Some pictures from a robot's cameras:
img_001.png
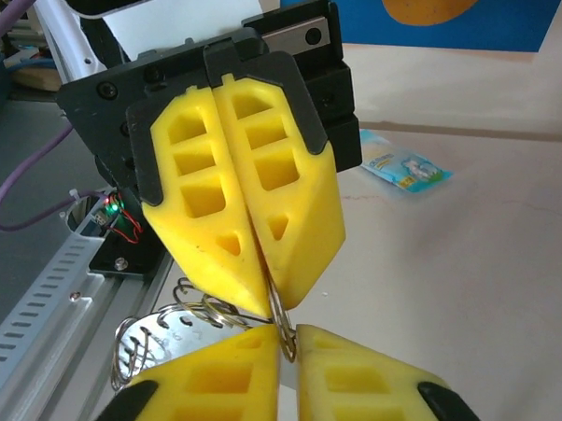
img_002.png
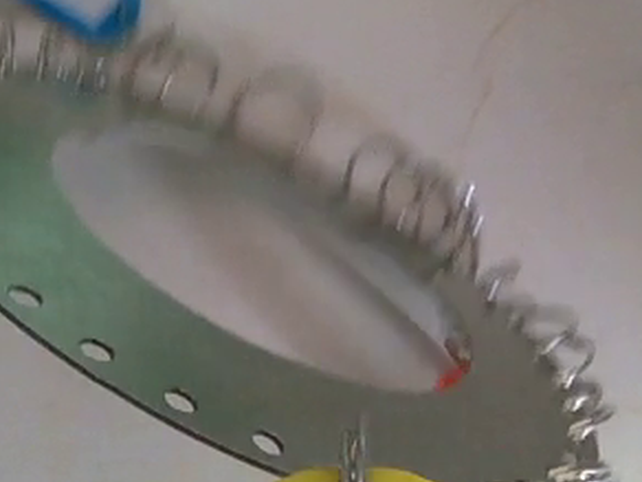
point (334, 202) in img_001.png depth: 9.6 centimetres
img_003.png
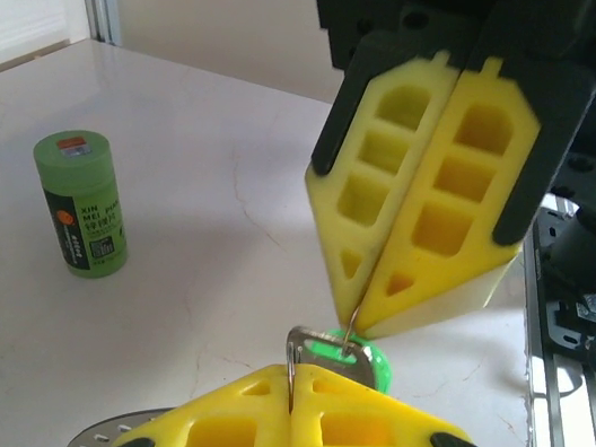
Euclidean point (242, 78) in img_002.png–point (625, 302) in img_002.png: 12.2 centimetres
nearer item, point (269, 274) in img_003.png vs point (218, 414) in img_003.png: point (218, 414) in img_003.png
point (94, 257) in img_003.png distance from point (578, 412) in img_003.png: 37.2 centimetres
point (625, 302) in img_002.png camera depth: 23.8 centimetres
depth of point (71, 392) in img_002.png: 20.5 centimetres
